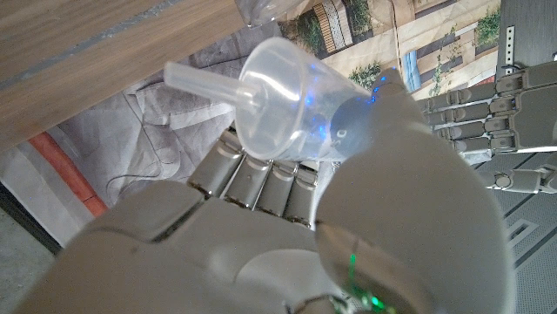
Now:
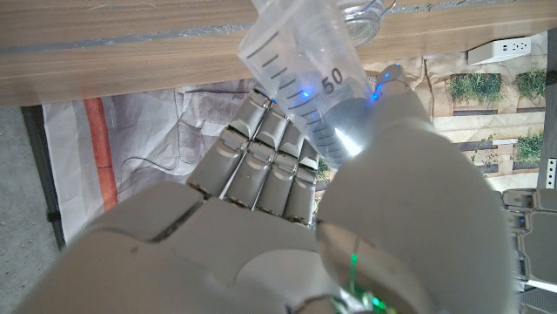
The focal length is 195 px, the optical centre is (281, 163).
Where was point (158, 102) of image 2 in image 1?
[112, 113]
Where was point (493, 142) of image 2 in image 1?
[456, 34]
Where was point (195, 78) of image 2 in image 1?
[140, 73]
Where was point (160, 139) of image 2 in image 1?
[132, 151]
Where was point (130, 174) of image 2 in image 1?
[118, 194]
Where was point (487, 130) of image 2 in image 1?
[449, 23]
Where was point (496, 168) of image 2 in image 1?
[461, 60]
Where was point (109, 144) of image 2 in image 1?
[82, 174]
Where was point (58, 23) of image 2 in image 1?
out of view
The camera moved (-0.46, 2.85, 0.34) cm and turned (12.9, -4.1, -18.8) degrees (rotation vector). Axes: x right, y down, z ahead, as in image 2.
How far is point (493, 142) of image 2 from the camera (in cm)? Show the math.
In image 1: (456, 34)
Lens distortion: small, but non-square pixels can throw off triangulation
Estimated depth ≈ 66.8 cm
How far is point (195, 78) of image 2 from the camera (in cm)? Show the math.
In image 1: (140, 73)
Lens distortion: small, but non-square pixels can throw off triangulation
Estimated depth ≈ 48.3 cm
